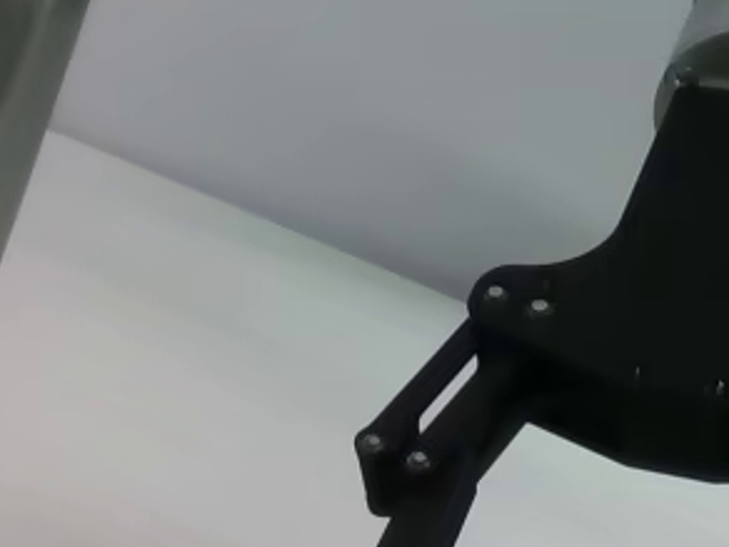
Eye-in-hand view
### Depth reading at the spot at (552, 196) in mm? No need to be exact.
846

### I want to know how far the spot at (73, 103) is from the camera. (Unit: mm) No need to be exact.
903

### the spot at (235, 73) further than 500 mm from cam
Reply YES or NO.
YES

